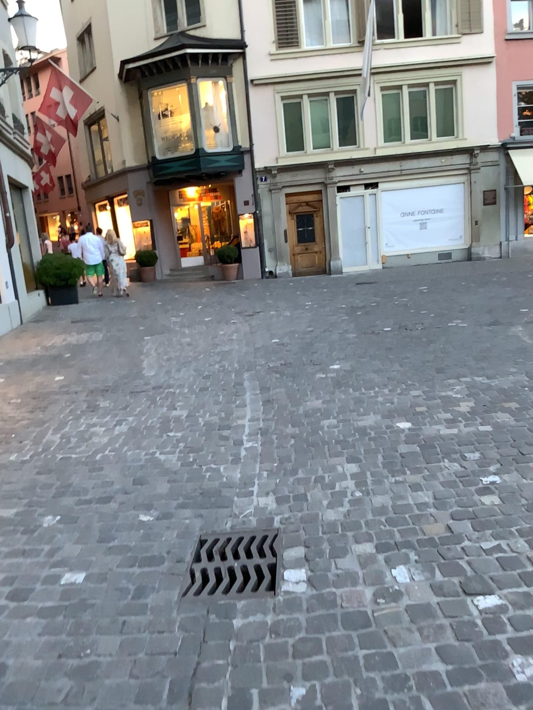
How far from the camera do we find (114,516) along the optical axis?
2922 millimetres

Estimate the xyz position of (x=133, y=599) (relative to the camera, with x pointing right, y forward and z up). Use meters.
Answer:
(-0.50, 2.24, -0.95)

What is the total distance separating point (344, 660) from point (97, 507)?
1636 mm

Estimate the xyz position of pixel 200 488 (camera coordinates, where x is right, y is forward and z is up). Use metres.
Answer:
(-0.35, 3.21, -0.76)

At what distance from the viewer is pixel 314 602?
2127 mm

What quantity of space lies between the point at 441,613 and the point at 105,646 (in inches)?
44.4

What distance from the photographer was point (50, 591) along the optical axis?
91.0 inches

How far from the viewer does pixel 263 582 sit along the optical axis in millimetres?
2309

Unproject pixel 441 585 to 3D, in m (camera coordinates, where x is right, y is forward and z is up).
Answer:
(0.63, 2.12, -0.85)

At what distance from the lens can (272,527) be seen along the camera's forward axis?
108 inches

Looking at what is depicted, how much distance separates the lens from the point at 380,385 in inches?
185

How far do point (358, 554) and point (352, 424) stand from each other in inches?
62.7

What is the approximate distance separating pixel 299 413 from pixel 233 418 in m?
0.49

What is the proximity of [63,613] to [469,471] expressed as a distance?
1995mm

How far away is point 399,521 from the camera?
262 cm

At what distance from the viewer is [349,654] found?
1.84 meters

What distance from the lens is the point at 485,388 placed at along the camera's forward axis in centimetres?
428
